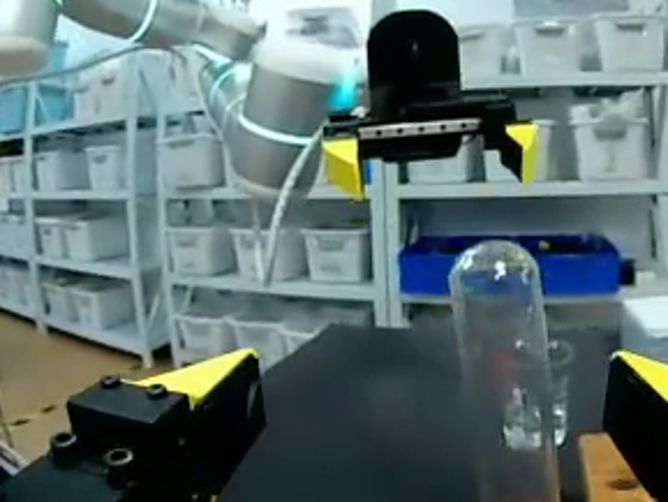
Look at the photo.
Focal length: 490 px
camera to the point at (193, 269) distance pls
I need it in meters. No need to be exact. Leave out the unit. 2.36
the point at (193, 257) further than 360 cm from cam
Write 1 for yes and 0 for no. 0
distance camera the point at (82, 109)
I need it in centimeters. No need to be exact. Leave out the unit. 264
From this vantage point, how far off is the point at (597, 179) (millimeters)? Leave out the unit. 1601
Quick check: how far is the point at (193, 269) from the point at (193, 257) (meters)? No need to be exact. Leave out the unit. 0.06
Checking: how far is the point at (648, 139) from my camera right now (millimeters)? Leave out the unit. 1809
